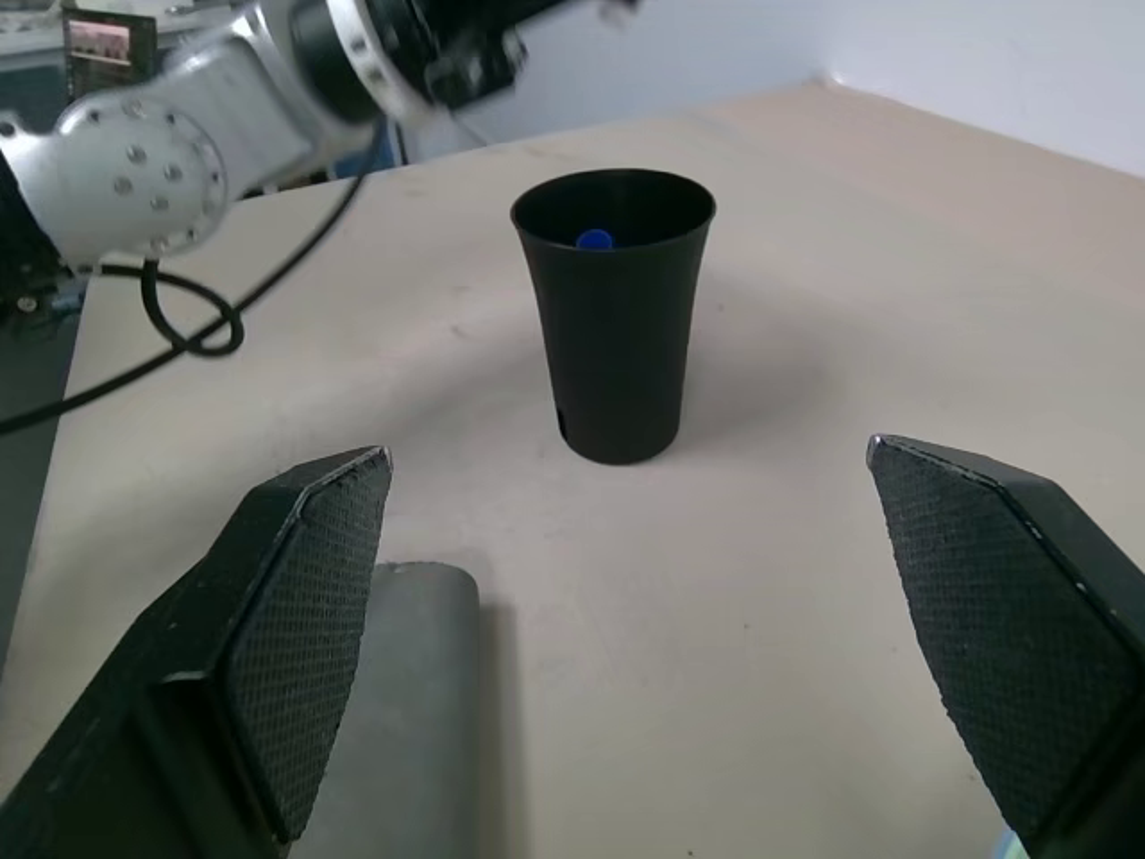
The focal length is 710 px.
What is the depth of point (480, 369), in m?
0.403
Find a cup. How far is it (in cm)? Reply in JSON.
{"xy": [605, 362], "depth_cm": 29.9}
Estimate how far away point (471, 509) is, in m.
0.319
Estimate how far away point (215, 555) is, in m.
0.066
